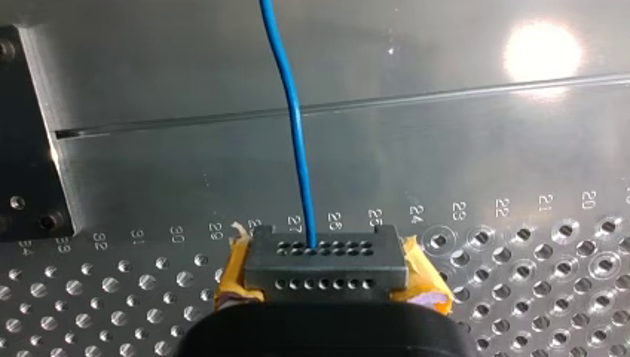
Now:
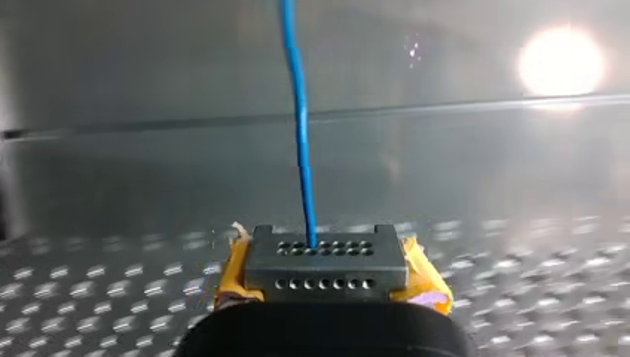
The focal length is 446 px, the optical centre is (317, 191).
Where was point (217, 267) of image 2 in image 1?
hidden
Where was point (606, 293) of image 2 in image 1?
out of view
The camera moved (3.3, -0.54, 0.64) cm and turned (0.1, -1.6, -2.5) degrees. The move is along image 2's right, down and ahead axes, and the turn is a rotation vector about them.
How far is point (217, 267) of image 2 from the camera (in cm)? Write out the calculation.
Same point in image 1: hidden, so can't triangulate
Depth by eye ~ 22.2 cm
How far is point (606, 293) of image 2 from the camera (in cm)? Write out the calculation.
Same point in image 1: out of view, so can't triangulate
Depth by eye ~ 20.8 cm
